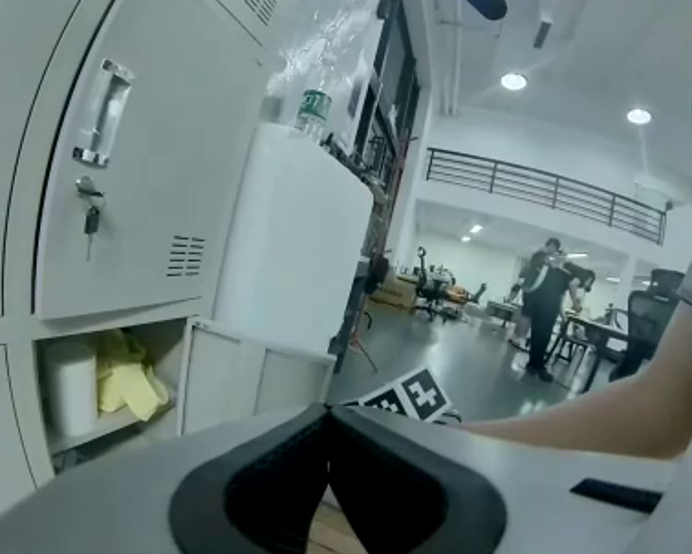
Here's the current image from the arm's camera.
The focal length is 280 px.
Q: Is the point at [519, 161] nearer to the camera than the point at [378, 362], or the other way round?
A: Of the point at [378, 362] and the point at [519, 161], the one in front from the camera's view is the point at [378, 362].
Q: Compute the depth of the point at [324, 324] in camera coordinates. No need to be exact.
A: The image puts the point at [324, 324] at a depth of 0.8 m.
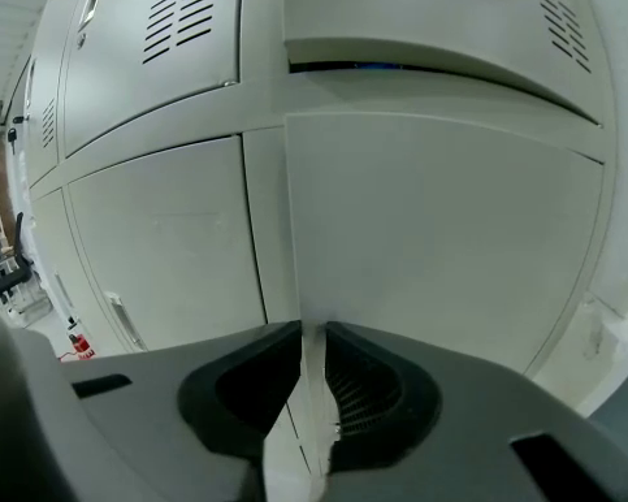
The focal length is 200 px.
Q: Compute the depth of the point at [199, 143] in camera coordinates. No need to be exact.
A: The image puts the point at [199, 143] at a depth of 0.1 m.
